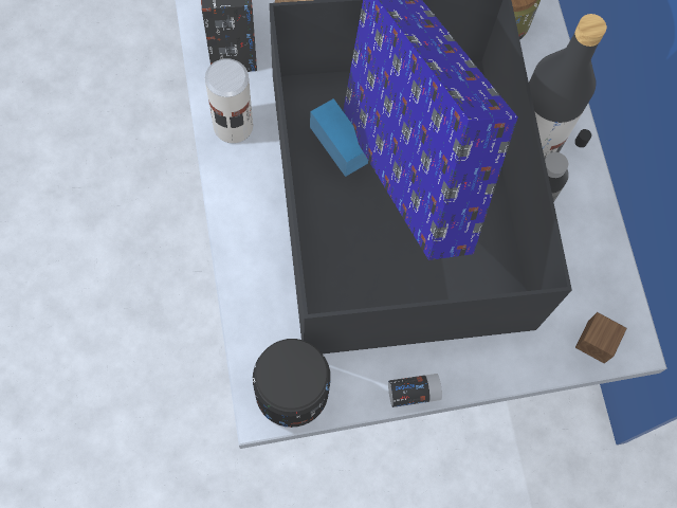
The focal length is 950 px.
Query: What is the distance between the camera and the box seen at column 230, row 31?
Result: Around 48 inches.
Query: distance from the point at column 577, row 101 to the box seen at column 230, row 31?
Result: It comes to 18 inches.
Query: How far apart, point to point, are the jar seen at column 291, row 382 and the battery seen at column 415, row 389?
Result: Approximately 6 inches.
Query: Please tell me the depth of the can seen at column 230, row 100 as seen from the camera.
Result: Close to 46 inches.
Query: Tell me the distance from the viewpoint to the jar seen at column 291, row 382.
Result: That's 42 inches.
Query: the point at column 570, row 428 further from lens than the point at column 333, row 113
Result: yes
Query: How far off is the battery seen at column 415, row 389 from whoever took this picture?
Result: Around 45 inches.
